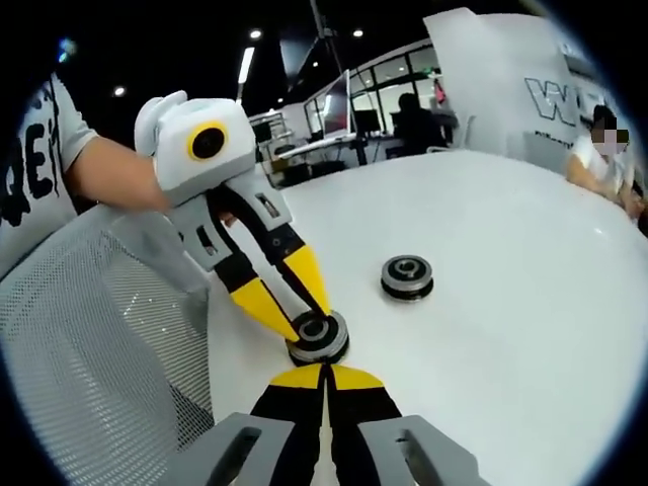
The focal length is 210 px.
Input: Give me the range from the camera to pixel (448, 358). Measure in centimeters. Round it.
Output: roughly 11 centimeters
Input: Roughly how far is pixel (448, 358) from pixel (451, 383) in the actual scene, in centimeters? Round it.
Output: roughly 2 centimeters
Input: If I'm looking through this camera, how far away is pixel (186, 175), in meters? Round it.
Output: roughly 0.10 meters
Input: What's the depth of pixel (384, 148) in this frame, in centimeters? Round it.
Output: roughly 167 centimeters
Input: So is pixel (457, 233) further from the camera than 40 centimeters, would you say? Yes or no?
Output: no
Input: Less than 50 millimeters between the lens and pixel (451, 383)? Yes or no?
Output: no
